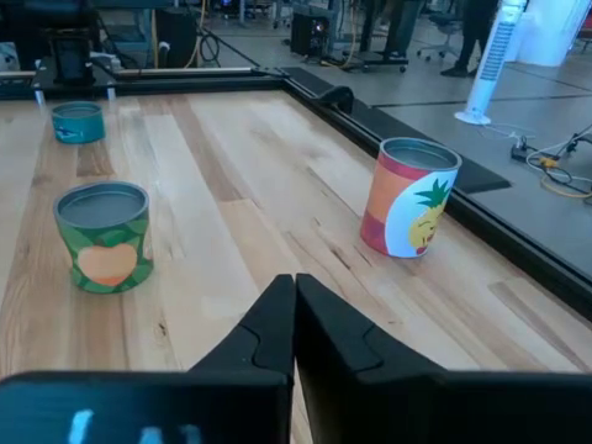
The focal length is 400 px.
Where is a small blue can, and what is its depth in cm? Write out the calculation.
Pixel: (79, 125)
Edge pixels: (53, 125), (102, 119)
Size in the image = sqrt((102 - 53)**2 + (125 - 119)**2) = 49 px
Real size ~ 6.0 cm
Depth = focal length * real size / size in the image = 400 * 6.0 / 49 = 49.0 cm
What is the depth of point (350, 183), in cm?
46.1
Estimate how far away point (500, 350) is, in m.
0.267
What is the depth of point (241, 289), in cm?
30.3
